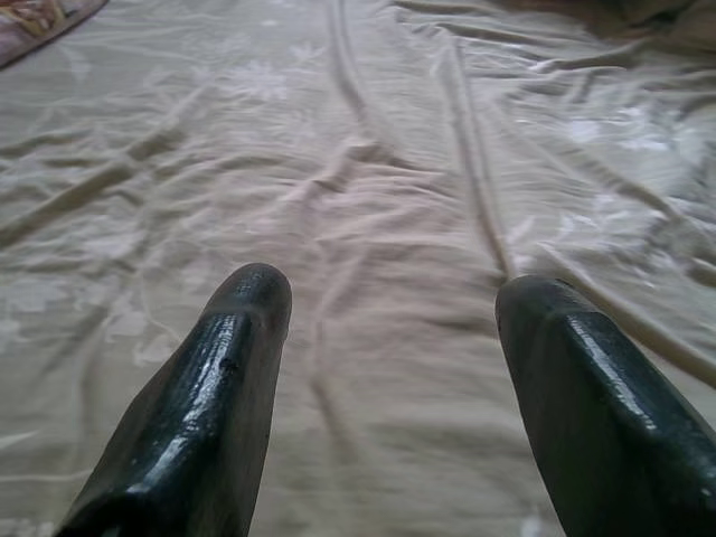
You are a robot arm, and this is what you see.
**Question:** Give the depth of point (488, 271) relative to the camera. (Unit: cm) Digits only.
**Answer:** 35.2

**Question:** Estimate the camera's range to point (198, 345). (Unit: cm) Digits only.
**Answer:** 6.6

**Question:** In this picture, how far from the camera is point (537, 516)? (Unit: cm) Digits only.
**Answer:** 23.9

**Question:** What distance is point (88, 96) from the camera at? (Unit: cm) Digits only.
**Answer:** 48.3

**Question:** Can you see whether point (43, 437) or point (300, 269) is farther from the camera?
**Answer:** point (300, 269)

